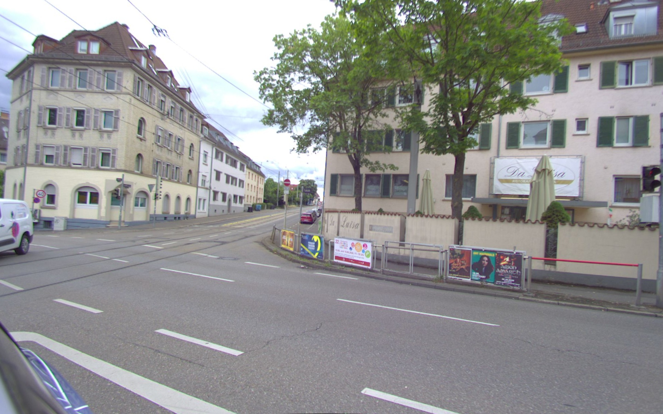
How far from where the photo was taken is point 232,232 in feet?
91.0

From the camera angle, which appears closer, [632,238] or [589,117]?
[632,238]

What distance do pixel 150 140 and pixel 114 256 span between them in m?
22.5

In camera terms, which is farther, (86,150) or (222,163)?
(222,163)

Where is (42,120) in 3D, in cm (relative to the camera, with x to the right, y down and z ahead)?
(-2317, -682, 2818)

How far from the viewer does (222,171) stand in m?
51.4

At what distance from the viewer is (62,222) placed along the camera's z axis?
27.5 m

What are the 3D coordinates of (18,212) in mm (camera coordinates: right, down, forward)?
(-10045, 216, 11221)

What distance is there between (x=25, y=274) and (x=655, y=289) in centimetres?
1557

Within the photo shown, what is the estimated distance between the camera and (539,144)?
18.9 m

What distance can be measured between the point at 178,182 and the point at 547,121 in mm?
34042

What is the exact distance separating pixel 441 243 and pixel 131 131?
88.9 ft

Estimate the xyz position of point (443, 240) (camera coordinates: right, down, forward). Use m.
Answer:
(4.05, 1.17, 11.94)

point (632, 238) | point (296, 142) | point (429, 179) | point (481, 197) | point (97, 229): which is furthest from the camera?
point (97, 229)

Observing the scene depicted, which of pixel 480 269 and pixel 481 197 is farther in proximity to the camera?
pixel 481 197

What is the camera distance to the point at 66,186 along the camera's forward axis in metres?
28.0

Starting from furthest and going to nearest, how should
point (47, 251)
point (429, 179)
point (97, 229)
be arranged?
point (97, 229)
point (429, 179)
point (47, 251)

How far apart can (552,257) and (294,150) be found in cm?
1436

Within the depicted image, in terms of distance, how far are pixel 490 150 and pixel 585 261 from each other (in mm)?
13291

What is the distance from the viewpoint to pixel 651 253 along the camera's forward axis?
8.73m

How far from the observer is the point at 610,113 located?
57.5 feet

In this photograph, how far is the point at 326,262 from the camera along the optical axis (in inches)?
516

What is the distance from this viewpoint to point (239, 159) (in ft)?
195
